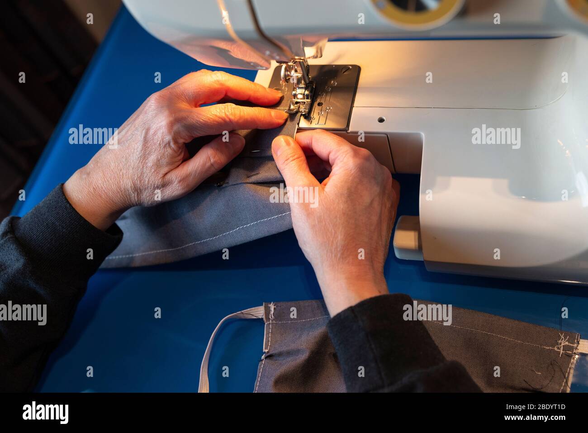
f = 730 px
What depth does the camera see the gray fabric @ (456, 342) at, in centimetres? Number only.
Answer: 42.4
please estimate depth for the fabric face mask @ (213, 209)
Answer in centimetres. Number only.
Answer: 46.1
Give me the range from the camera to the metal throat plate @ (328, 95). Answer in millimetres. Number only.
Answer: 462
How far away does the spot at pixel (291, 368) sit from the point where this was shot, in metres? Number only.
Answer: 0.429
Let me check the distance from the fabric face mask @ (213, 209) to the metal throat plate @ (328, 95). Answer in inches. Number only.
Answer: 4.0
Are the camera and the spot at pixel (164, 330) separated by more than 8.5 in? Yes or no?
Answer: yes
